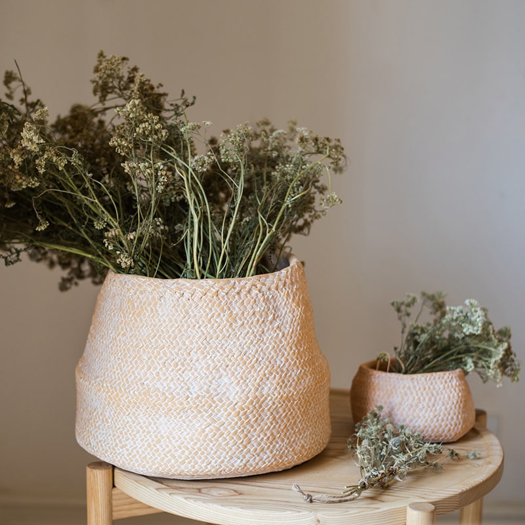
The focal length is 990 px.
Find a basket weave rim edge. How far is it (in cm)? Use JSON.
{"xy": [373, 369], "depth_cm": 120.0}
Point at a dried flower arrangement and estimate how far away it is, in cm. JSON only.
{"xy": [384, 457], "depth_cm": 105.1}
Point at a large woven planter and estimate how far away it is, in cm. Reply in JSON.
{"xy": [204, 377], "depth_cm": 101.9}
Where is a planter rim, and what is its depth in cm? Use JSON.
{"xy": [224, 279], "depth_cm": 103.2}
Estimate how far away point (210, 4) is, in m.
1.635
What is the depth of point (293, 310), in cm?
106.3
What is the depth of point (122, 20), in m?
1.613
